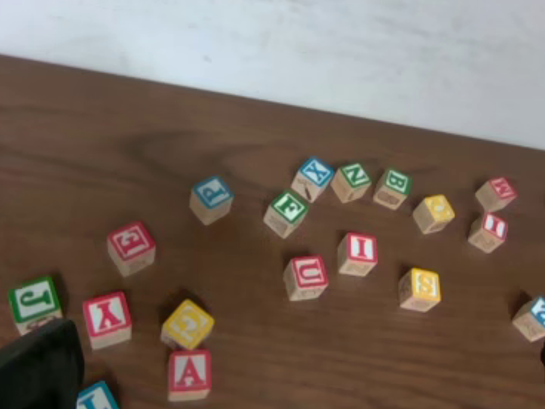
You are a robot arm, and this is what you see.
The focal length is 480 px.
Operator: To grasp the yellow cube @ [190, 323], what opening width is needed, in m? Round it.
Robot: 0.04 m.
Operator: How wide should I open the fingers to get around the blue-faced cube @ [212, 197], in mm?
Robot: 42 mm.
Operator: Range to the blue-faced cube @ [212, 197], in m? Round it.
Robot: 0.45 m.
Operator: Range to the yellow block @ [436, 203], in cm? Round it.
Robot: 54 cm.
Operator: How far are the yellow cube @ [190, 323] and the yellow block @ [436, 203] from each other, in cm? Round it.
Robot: 29 cm.
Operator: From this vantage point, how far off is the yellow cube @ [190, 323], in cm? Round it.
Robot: 38 cm.
